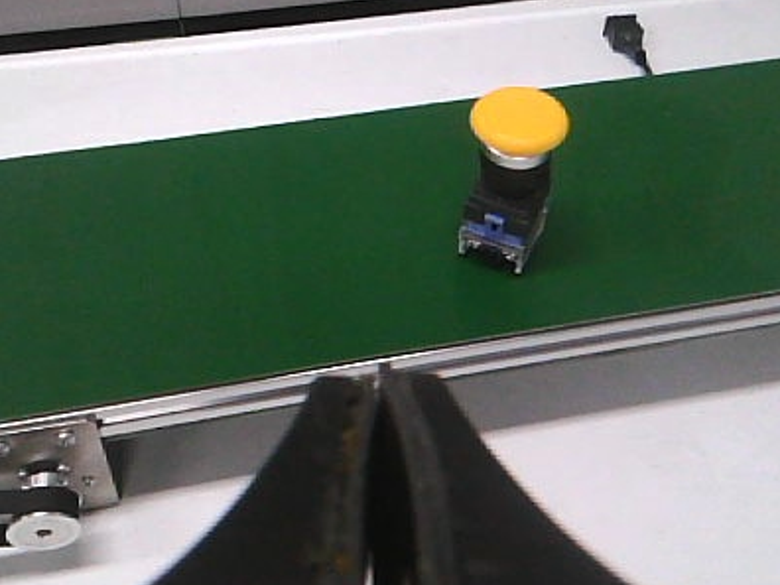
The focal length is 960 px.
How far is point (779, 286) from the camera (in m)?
0.414
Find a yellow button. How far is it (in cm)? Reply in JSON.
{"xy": [517, 121], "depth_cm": 36.5}
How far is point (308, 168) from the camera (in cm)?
46.3
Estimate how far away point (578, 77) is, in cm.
62.1
